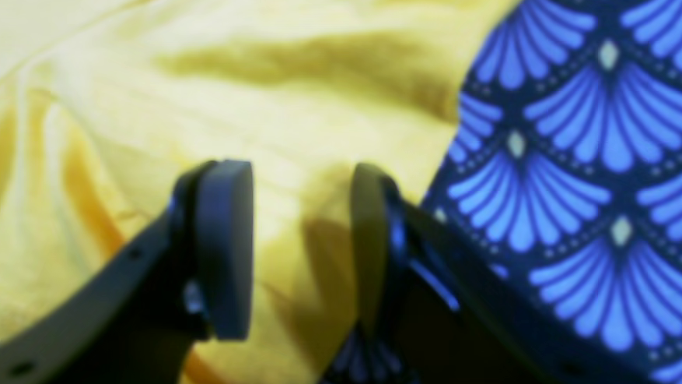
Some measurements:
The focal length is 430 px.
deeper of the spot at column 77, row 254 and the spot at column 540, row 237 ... the spot at column 77, row 254
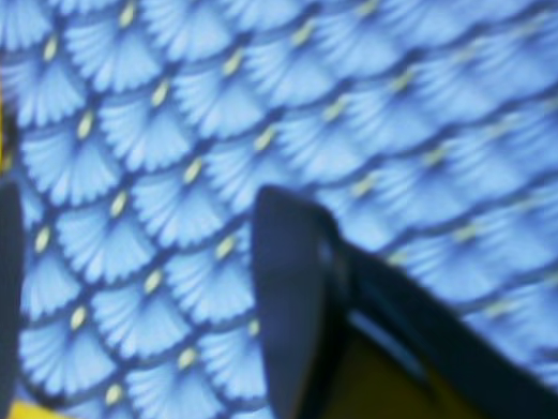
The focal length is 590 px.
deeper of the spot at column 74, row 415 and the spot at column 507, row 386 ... the spot at column 74, row 415
